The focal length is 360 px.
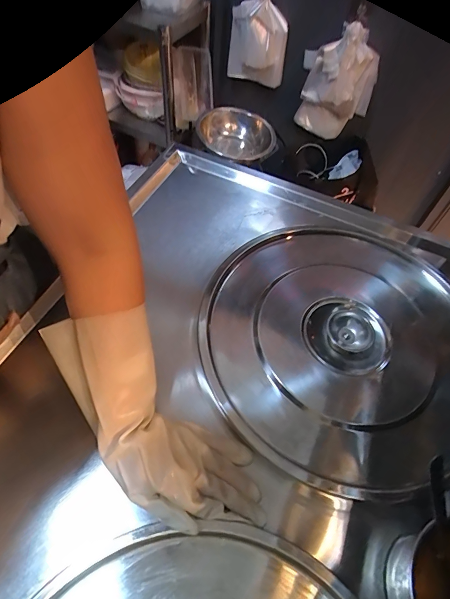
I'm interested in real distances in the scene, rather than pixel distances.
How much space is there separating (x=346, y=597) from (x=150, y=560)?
185 millimetres

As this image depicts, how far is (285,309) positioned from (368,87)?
73.5 centimetres

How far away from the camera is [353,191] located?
3.614 feet

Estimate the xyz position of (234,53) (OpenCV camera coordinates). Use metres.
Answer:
(0.029, -0.773, 1.144)

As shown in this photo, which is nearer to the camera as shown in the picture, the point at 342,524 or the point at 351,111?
the point at 342,524

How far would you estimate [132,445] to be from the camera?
356 mm

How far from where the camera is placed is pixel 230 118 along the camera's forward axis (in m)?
1.14

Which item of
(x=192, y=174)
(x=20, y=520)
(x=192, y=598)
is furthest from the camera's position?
(x=192, y=174)

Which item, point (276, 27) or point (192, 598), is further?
point (276, 27)

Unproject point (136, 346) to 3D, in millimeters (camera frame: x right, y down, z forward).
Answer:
(-89, 47, 365)

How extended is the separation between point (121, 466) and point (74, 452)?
7.6 cm

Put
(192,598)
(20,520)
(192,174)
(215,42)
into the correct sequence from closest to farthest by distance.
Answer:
(192,598) → (20,520) → (192,174) → (215,42)

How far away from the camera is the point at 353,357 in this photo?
492 mm

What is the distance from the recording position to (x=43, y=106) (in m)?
0.22

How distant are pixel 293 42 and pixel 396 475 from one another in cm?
113.6

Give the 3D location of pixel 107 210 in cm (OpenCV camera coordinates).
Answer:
(-9.6, -7.3, 29.9)

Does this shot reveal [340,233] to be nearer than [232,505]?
No

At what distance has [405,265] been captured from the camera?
22.87 inches

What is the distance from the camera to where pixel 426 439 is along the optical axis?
417mm

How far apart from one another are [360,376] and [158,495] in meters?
0.27

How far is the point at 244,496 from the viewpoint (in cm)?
38.2

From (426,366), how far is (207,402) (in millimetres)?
262

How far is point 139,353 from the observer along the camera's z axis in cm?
36.8
